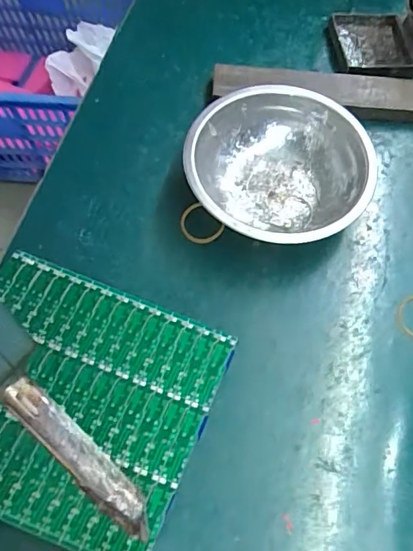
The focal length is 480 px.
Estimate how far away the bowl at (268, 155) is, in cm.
34.0
